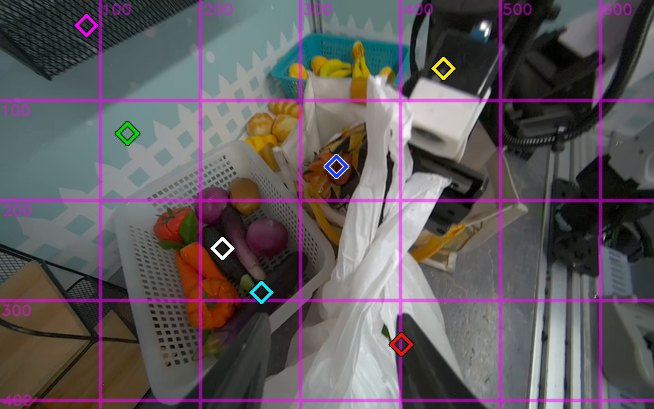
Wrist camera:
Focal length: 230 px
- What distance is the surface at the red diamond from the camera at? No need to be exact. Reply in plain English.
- It's about 0.09 m away.
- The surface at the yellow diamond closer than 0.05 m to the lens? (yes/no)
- No
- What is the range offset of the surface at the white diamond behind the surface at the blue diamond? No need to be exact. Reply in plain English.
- I'd say 0.08 m.
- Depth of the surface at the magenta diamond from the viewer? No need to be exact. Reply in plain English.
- The depth is 0.24 m.
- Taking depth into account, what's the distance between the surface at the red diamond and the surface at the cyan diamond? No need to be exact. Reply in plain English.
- It's about 0.32 m.
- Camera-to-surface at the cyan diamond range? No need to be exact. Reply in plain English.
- The surface at the cyan diamond sits about 0.36 m away.
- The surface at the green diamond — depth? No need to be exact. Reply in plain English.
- Roughly 0.43 m from the viewpoint.
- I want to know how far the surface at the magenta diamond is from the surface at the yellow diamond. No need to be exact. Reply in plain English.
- The distance is about 0.35 m.
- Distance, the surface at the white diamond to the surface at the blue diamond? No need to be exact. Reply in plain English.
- ~0.26 m
